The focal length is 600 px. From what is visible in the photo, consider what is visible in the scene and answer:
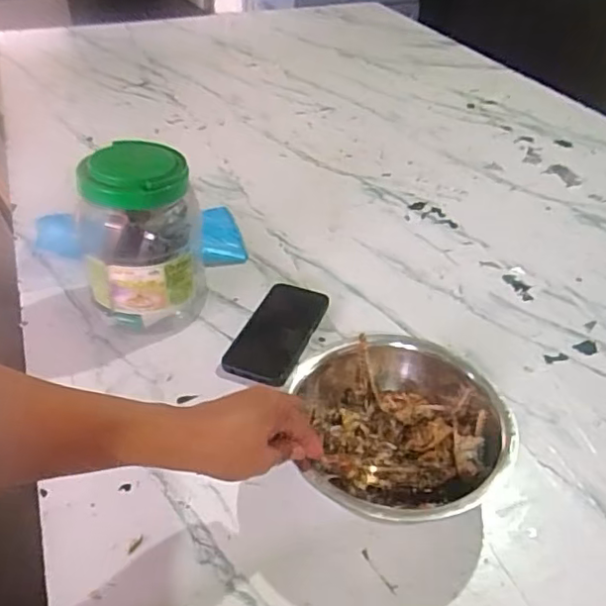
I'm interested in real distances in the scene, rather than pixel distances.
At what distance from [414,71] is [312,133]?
1.872 ft

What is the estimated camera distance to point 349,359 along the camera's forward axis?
0.637 m

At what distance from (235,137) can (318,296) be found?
551mm

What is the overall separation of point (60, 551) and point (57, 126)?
965 millimetres

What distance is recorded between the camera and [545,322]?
79.0 centimetres

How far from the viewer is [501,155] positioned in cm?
118.7

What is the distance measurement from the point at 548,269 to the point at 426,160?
1.193ft

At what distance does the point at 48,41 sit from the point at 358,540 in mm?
1656

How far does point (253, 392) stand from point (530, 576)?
0.953 feet

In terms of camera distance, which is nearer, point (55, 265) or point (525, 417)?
point (525, 417)

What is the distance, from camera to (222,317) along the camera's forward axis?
0.769 metres

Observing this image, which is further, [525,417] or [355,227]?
[355,227]

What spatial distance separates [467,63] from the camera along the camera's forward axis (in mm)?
1696

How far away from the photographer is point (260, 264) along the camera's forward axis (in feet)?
2.854

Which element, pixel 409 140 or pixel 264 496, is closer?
pixel 264 496

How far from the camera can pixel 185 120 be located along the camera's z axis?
1.265m

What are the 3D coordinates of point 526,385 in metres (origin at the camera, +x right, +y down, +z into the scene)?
(0.257, 0.095, 0.689)

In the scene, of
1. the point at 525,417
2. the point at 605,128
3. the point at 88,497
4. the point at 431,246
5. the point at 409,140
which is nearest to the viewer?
the point at 88,497

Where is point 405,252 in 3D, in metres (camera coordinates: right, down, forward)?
(0.154, -0.075, 0.903)

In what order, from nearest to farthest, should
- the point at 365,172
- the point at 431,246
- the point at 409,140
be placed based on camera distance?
the point at 431,246 < the point at 365,172 < the point at 409,140

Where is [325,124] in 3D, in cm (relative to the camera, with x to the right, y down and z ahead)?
(4.8, -38.9, 130.5)

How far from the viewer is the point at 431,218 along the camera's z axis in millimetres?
985

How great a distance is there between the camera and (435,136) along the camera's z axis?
48.94 inches
